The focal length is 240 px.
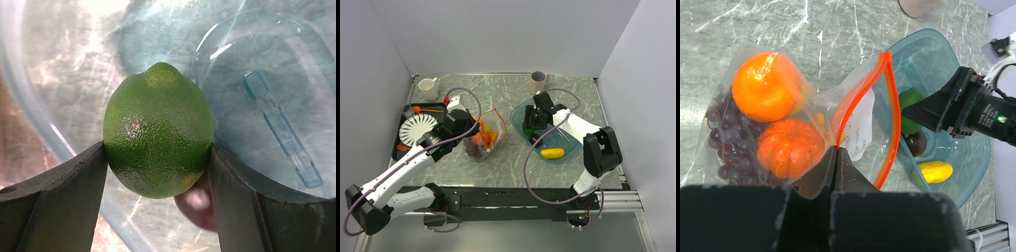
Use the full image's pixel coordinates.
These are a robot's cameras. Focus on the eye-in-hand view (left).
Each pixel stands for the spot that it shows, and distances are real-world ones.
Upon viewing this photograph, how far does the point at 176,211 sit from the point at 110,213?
87 mm

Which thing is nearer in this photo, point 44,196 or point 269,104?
point 44,196

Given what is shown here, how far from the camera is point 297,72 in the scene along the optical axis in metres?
0.17

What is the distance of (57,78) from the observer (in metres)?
0.23

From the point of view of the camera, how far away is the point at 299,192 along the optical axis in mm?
78

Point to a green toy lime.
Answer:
(159, 136)

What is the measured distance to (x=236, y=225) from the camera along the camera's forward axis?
90 millimetres

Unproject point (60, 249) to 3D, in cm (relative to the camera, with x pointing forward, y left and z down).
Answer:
(8.4, 3.8, 4.4)

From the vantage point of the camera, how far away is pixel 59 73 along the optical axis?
0.755 feet

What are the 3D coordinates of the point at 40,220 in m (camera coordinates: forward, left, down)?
(0.071, 0.038, 0.028)

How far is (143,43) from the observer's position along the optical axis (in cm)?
19.3

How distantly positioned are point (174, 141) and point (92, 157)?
4.2 cm

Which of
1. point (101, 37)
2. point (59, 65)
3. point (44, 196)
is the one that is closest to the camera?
point (44, 196)

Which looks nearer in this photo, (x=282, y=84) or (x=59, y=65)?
(x=282, y=84)

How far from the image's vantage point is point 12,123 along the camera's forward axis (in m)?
0.28

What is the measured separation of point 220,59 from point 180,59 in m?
0.03

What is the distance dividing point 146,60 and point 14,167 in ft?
0.80

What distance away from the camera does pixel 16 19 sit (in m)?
0.22
